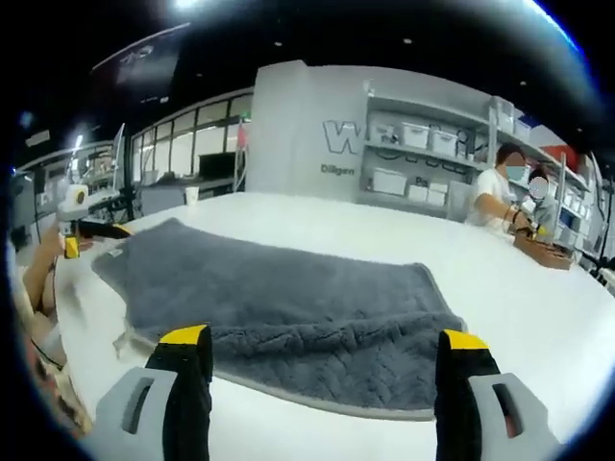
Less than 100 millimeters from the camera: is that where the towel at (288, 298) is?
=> No.
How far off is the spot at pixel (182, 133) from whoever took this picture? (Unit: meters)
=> 3.689
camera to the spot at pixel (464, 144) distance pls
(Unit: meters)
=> 2.018
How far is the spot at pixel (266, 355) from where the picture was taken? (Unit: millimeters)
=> 172
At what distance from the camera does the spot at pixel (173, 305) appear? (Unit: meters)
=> 0.213
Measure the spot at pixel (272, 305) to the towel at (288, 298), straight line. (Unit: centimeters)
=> 2.7
